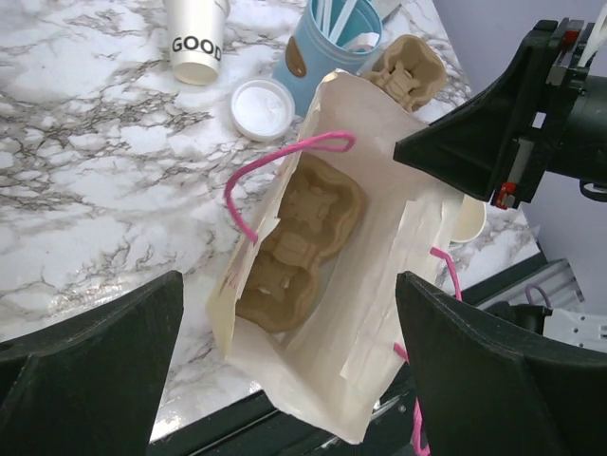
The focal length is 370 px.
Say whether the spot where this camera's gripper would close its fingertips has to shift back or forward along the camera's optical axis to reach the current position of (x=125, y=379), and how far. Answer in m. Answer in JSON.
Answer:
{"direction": "back", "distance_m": 0.049}

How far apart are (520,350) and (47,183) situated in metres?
0.51

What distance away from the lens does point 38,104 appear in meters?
0.45

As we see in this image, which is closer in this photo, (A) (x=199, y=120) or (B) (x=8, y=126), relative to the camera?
(B) (x=8, y=126)

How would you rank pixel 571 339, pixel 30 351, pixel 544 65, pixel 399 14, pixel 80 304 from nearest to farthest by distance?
pixel 30 351
pixel 544 65
pixel 80 304
pixel 571 339
pixel 399 14

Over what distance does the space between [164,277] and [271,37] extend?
1.913ft

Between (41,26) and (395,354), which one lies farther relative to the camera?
(41,26)

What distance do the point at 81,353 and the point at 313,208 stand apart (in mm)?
375

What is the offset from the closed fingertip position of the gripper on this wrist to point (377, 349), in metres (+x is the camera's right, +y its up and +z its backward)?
(0.061, -0.070, -0.134)

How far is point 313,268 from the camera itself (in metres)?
0.45

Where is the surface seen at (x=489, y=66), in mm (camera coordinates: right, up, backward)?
(387, 348, -773)

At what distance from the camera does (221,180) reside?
1.700ft

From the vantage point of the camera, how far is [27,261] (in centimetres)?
40.9

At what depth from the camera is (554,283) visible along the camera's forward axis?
72.8 centimetres

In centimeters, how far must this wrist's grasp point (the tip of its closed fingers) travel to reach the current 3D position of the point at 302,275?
31.0

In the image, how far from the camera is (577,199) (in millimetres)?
699

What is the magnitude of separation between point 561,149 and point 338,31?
1.301 feet

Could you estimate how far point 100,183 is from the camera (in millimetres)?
457

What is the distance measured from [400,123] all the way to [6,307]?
440 mm

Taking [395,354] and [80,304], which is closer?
[395,354]

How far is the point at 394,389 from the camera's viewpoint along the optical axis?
543 millimetres

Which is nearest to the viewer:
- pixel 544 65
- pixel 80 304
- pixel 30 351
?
pixel 30 351

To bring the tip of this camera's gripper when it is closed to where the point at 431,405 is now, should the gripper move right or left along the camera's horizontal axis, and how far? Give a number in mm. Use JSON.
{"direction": "right", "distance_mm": 43}

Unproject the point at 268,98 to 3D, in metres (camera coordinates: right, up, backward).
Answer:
(-0.055, 0.198, -0.549)

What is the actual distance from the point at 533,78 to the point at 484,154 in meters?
0.06

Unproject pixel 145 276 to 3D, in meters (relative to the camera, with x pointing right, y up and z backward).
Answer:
(-0.196, -0.054, -0.452)

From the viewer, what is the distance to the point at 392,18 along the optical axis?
734 mm
